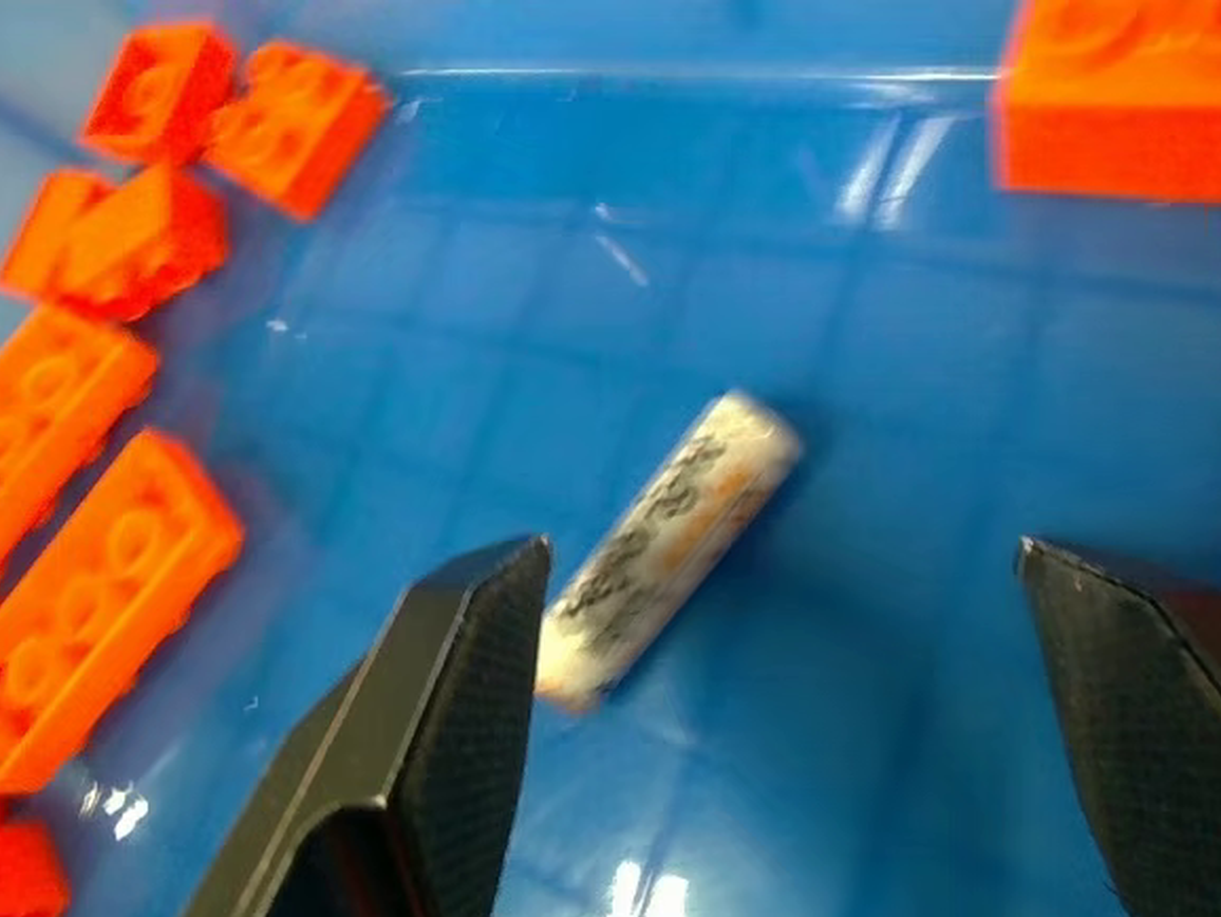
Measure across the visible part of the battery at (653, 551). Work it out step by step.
Physical span ≈ 1.4 cm
Edges: (617, 522), (698, 587)
Span in the image = √((698 − 617)² + (587 − 522)²) = 104 px
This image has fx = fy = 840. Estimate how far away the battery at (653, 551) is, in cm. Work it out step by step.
Depth = focal length × physical span / span in the image = 840 × 1.4 / 104 = 11.3 cm
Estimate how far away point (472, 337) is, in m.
0.157
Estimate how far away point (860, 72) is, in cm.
13.3
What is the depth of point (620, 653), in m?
0.115
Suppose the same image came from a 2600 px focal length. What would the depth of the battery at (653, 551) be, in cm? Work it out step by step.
Depth = focal length × physical span / span in the image = 2600 × 1.4 / 104 = 35.0 cm
